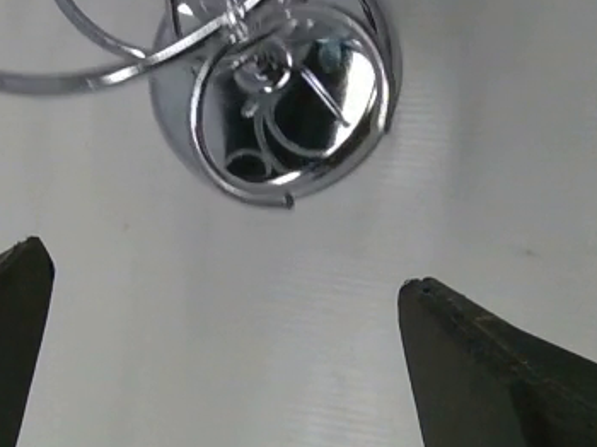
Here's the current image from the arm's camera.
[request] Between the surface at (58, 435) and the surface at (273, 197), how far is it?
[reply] Best guess: 20.7 cm.
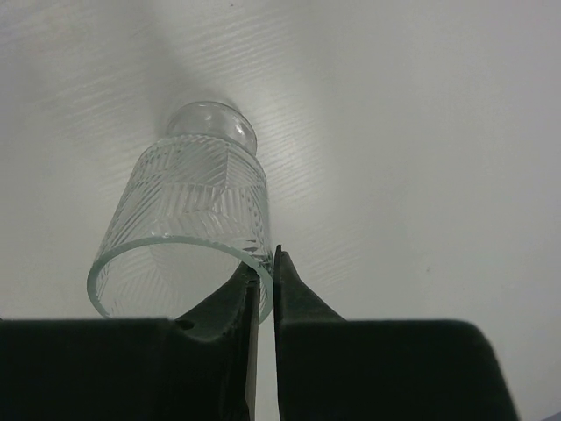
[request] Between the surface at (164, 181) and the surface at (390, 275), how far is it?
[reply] Best guess: 24.0 cm.
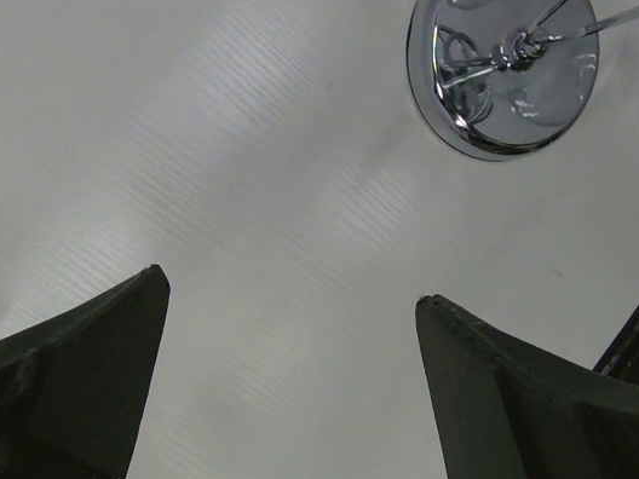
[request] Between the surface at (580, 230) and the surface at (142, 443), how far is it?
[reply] Best guess: 36.4 cm.
